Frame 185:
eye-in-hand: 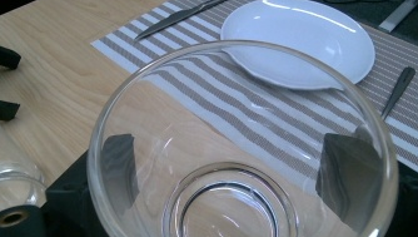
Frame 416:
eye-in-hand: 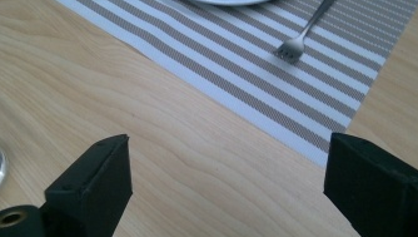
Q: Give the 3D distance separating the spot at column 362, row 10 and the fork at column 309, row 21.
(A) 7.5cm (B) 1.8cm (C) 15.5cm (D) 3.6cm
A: (A) 7.5cm
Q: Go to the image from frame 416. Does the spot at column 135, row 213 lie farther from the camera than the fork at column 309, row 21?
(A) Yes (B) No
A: (B) No
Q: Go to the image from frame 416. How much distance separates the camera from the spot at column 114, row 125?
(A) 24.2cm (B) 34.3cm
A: (A) 24.2cm
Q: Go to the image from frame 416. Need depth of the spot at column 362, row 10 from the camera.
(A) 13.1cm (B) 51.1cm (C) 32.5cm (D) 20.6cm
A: (C) 32.5cm
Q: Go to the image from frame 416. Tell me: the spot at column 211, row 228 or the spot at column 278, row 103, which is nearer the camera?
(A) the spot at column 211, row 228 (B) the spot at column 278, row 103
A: (A) the spot at column 211, row 228
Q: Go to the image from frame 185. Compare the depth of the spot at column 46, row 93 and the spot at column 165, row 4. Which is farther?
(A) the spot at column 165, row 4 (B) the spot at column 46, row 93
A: (A) the spot at column 165, row 4
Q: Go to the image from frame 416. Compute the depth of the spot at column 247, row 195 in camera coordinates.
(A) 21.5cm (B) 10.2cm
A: (A) 21.5cm
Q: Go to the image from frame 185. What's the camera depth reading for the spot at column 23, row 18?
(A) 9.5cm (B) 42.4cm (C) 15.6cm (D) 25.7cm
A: (B) 42.4cm
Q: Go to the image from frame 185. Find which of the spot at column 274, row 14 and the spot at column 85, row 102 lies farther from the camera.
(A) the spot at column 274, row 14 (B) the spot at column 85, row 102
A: (A) the spot at column 274, row 14
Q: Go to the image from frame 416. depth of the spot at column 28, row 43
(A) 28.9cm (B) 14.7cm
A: (A) 28.9cm
